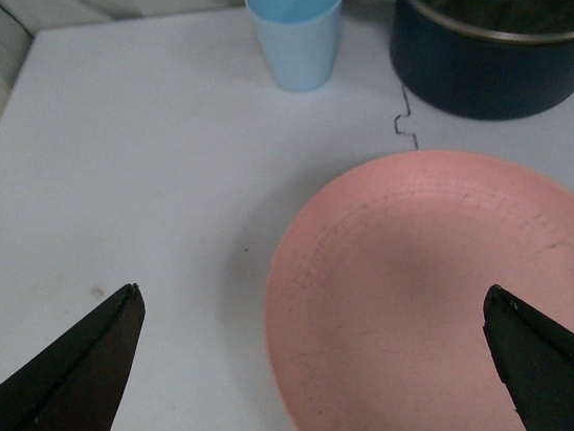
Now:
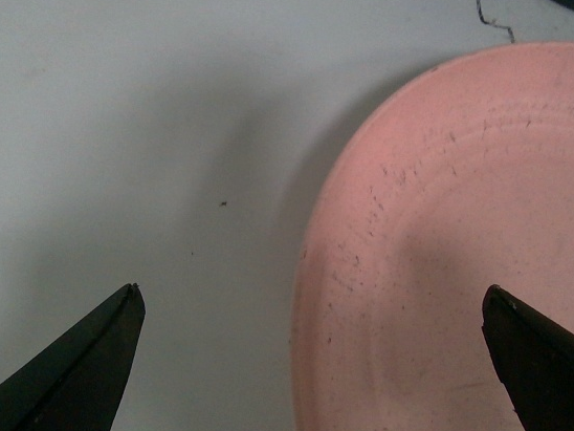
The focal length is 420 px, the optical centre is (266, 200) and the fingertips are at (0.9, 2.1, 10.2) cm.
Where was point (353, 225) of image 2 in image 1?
[305, 256]
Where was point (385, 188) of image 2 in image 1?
[325, 236]
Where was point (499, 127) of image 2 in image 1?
[394, 197]
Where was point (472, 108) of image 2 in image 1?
[376, 189]
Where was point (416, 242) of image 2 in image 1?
[342, 263]
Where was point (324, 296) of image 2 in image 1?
[288, 289]
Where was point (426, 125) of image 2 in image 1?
[348, 200]
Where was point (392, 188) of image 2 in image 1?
[329, 236]
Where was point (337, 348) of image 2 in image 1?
[294, 314]
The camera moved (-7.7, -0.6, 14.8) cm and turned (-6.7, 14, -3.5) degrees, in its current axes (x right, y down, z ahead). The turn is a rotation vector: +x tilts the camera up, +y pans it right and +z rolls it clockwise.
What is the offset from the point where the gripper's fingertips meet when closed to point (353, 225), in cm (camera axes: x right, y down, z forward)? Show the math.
Same point in image 1: (305, 256)
Lens distortion: small
With the camera's turn undone = (305, 256) rotated by (6.7, -14, 3.5) degrees = (200, 206)
Disparity in x = 200 - 353 = -153 px
Pixels from centre = 200 - 266 = -66 px
Depth = (focal length * move right - pixels from centre * move ahead) / disparity = (420 * (-7.7) - (-66) * 14.8) / (-153) = (-3234 - (-976.8)) / (-153) = -2257.2 / (-153) = 14.8 cm
Right of the camera = (x - centre x) * depth / focal length = (353 - 266) * 14.8 / 420 = 3.1 cm
Down from the camera = (y - centre y) * depth / focal length = (225 - 200) * 14.8 / 420 = 0.9 cm
Offset = (right, down, depth) - fingertips = (3.1, 0.9, 14.8) - (0.9, 2.1, 10.2) = (2.2, -1.2, 4.6) cm
Is that point where the fingertips would close? no
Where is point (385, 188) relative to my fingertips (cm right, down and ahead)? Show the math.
Same point in image 1: (325, 236)
Lens distortion: small
With the camera's turn undone = (325, 236) rotated by (6.7, -14, 3.5) degrees = (221, 187)
Disparity in x = 221 - 385 = -164 px
Pixels from centre = 221 - 266 = -45 px
Depth = (focal length * move right - pixels from centre * move ahead) / disparity = (420 * (-7.7) - (-45) * 14.8) / (-164) = (-3234 - (-666)) / (-164) = -2568 / (-164) = 15.7 cm
Right of the camera = (x - centre x) * depth / focal length = (385 - 266) * 15.7 / 420 = 4.4 cm
Down from the camera = (y - centre y) * depth / focal length = (188 - 200) * 15.7 / 420 = -0.4 cm
Offset = (right, down, depth) - fingertips = (4.4, -0.4, 15.7) - (0.9, 2.1, 10.2) = (3.5, -2.5, 5.5) cm
Is that point where the fingertips would close? no
